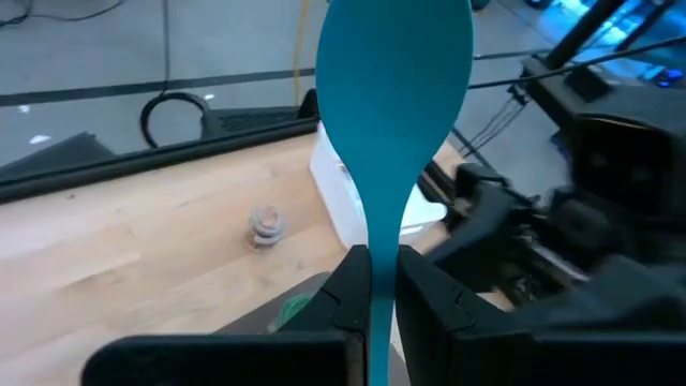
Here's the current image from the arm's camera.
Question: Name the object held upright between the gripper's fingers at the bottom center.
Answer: It is a teal spoon.

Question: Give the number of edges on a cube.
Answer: 12 edges

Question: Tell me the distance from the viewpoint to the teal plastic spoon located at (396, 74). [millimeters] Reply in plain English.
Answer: I'd estimate 83 mm.

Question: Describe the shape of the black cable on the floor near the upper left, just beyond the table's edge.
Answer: It curves into a rounded loop.

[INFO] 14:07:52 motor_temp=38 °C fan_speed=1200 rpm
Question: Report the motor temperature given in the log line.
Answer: 38 °C

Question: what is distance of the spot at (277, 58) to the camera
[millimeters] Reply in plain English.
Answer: Roughly 2230 mm.

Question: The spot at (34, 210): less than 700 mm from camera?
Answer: yes

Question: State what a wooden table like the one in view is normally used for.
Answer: It is normally used as a flat surface to put things on or work at.

